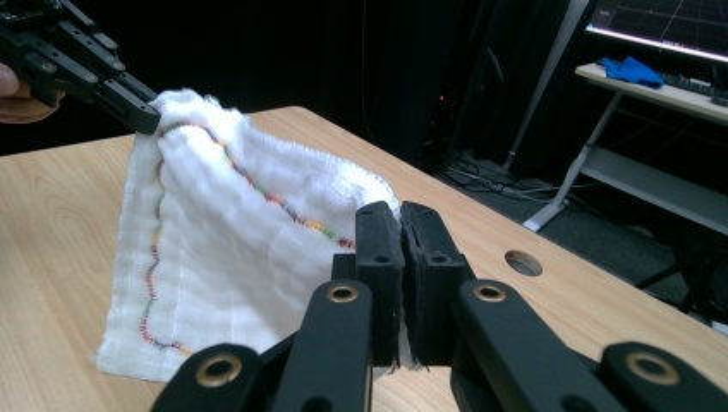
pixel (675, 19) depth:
1.53 meters
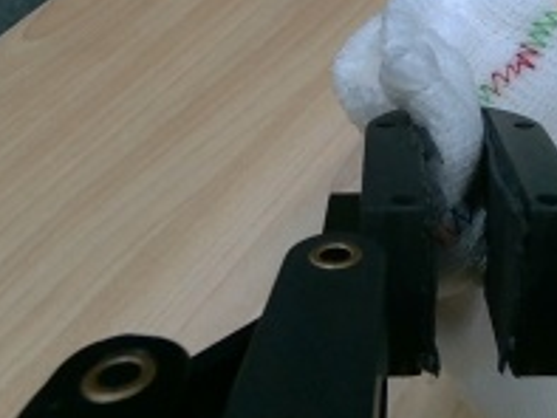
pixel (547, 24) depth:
0.09 meters
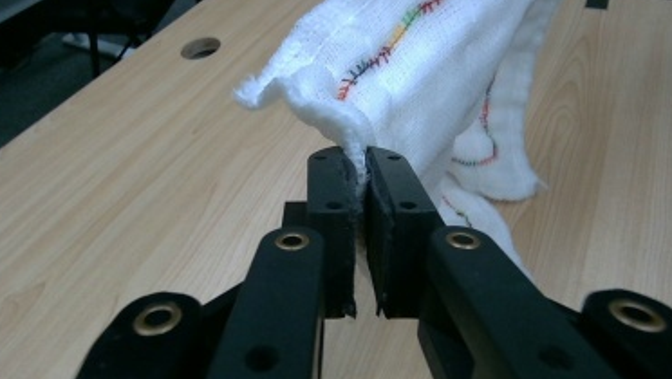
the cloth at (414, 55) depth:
0.12 meters
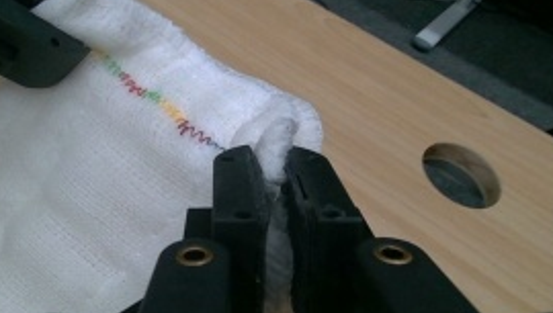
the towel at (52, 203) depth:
0.12 meters
